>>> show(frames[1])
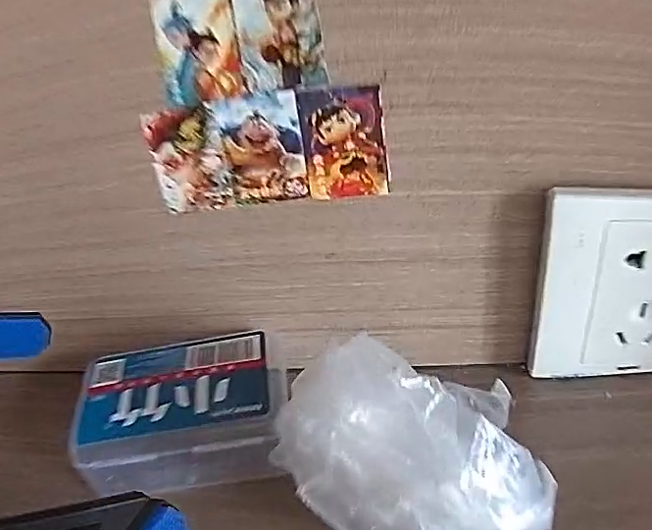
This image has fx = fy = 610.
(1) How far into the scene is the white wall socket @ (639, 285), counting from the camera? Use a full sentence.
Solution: The z-distance from the camera to the white wall socket @ (639, 285) is 202 millimetres.
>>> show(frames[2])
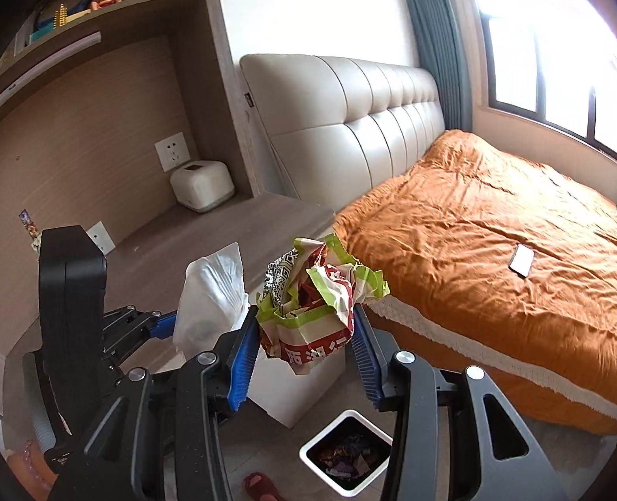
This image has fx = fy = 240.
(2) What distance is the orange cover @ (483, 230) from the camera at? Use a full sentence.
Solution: From where the picture was taken, the orange cover @ (483, 230) is about 711 millimetres away.
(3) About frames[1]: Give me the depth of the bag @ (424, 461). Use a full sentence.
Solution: In camera coordinates, the bag @ (424, 461) has a depth of 136 millimetres.
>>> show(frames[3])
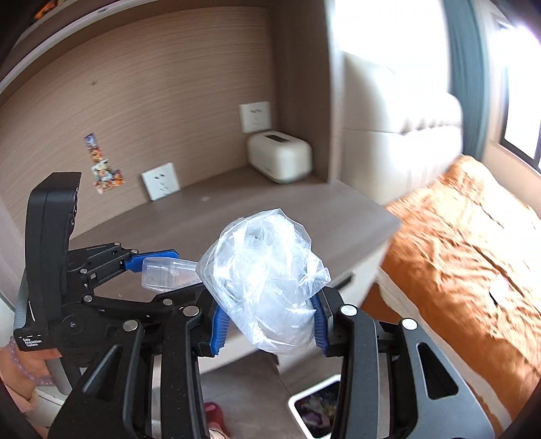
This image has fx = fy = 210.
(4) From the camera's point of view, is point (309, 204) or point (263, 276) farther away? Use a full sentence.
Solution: Between point (263, 276) and point (309, 204), the more distant from the lens is point (309, 204).
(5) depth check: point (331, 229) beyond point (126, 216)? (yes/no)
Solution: No.
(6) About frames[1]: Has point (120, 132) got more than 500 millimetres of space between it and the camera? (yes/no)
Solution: No.
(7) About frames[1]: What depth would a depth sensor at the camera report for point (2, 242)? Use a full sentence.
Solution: The distance between the lens and point (2, 242) is 240 millimetres.
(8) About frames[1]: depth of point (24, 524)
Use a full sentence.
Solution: Point (24, 524) has a depth from the camera of 112 millimetres.
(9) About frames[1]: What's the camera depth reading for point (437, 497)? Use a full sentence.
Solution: The z-distance from the camera to point (437, 497) is 136 millimetres.
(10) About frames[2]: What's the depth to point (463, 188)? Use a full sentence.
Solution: Along the camera's viewing axis, point (463, 188) is 946 millimetres out.
